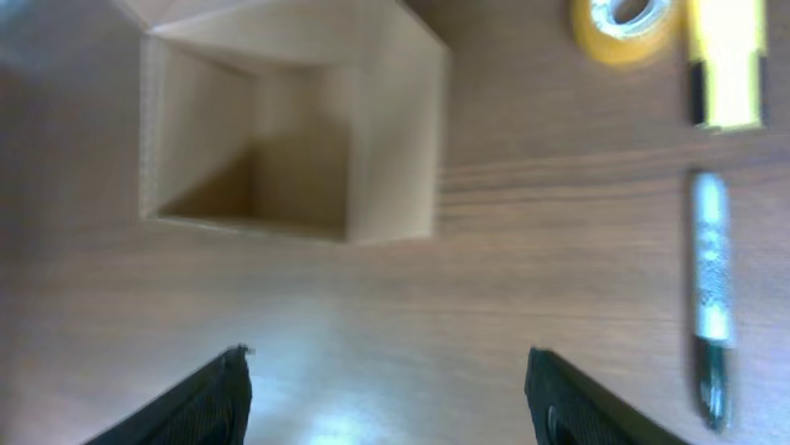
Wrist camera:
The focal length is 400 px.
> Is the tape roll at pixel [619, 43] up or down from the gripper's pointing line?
To aim directly at the tape roll at pixel [619, 43], the end effector must shift, in its own frame, up.
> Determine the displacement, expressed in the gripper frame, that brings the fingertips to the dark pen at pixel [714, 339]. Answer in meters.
Using the gripper's own axes, the move from the fingertips to the dark pen at pixel [714, 339] is 0.169 m to the right, 0.071 m down and 0.093 m forward.
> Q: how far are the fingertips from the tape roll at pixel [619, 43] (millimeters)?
The tape roll at pixel [619, 43] is 221 mm away.
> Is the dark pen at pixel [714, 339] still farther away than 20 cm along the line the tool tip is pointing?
No
